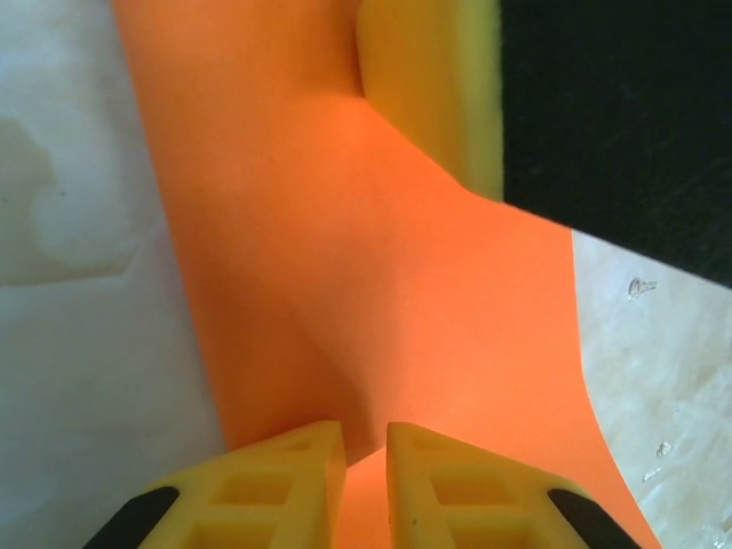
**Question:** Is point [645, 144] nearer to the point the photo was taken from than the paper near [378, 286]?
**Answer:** Yes.

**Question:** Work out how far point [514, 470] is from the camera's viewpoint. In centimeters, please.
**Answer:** 7.0 cm.

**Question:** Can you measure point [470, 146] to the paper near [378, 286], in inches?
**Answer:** 1.9 in.

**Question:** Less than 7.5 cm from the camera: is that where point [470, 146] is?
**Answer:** Yes.

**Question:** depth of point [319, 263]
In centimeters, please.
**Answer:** 8.4 cm.

